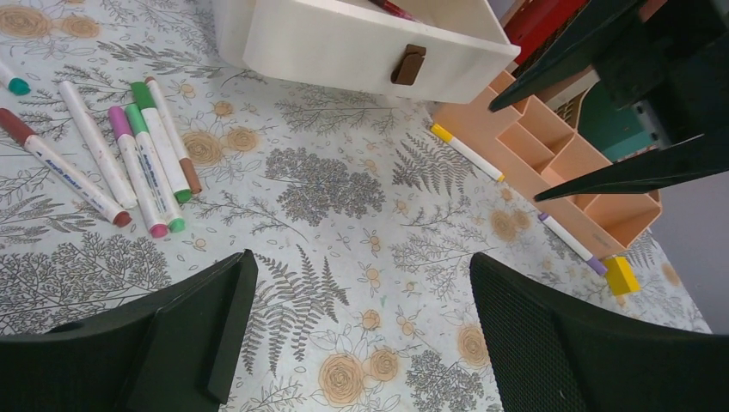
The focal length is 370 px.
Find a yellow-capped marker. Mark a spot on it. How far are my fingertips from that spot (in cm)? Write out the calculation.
Where the fingertips would meet: pixel (360, 256), depth: about 14.9 cm
Yellow-capped marker: pixel (436, 129), depth: about 49.6 cm
Forward = object depth - fingertip depth = 49.6 - 14.9 = 34.7 cm
Right of the fingertips: about 9.6 cm
Down from the fingertips: about -12.7 cm
Distance = sqrt(forward^2 + right^2 + down^2) = sqrt(34.7^2 + 9.6^2 + (-12.7)^2) = 38.2 cm
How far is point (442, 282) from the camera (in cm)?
39.1
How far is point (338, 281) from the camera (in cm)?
33.9
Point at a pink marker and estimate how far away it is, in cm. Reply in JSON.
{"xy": [153, 214], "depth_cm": 28.2}
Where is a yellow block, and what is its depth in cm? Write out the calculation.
Location: (623, 283)
Opposite edges: (612, 258), (628, 293)
Size in the image = sqrt((628 - 612)^2 + (293 - 258)^2) = 38 px
True size: about 5.0 cm
Distance = focal length * true size / size in the image = 370 * 5.0 / 38 = 48.7 cm
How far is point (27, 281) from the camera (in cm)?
24.0
